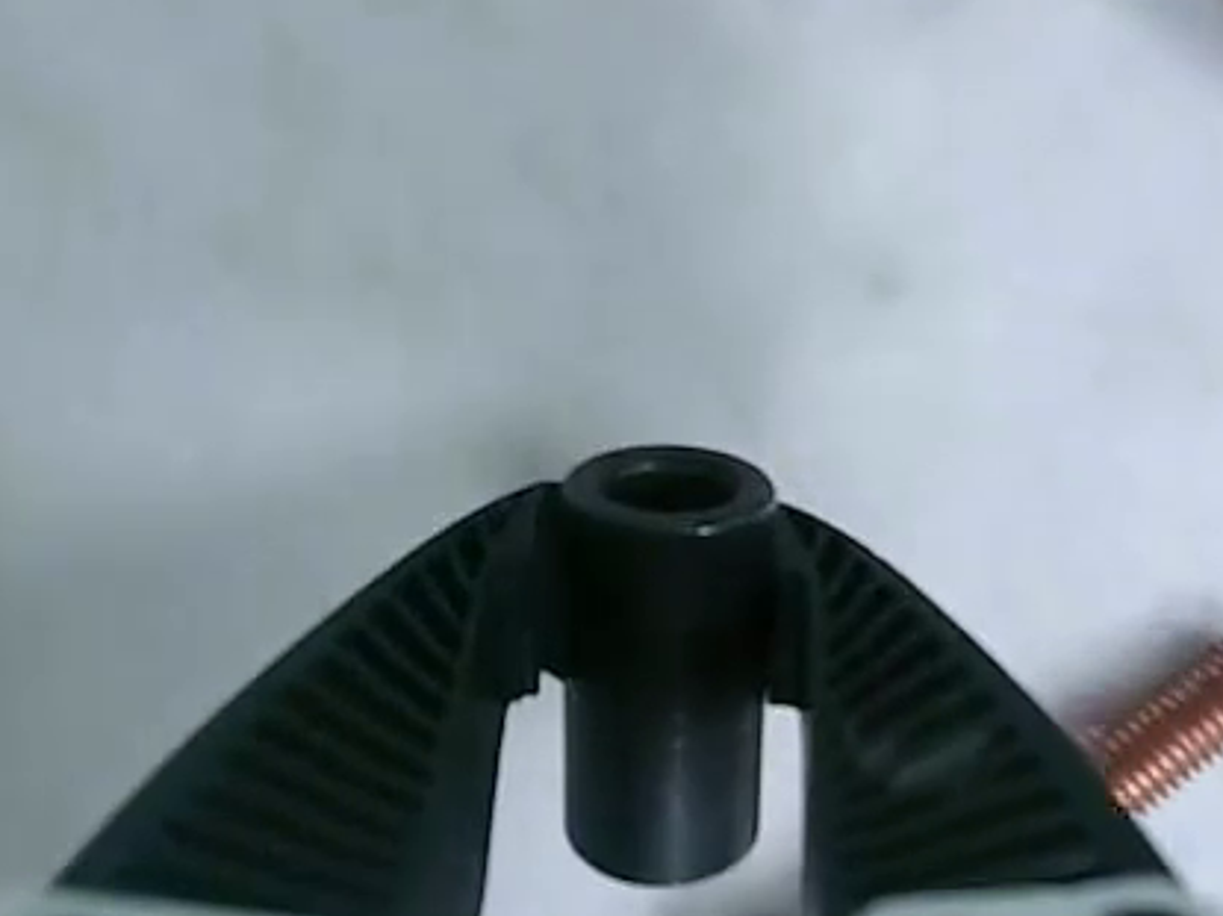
the black held sleeve end-to-end length = 42 mm
the black held sleeve vs the table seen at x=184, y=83 closest = the black held sleeve
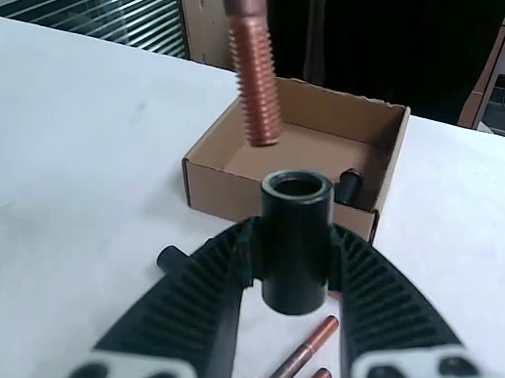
the black sleeve end-to-end length = 45 mm
the cardboard box vs the black sleeve closest = the black sleeve
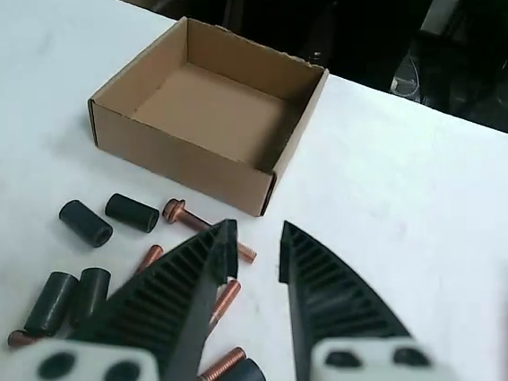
the sleeves end-to-end length = 37 mm
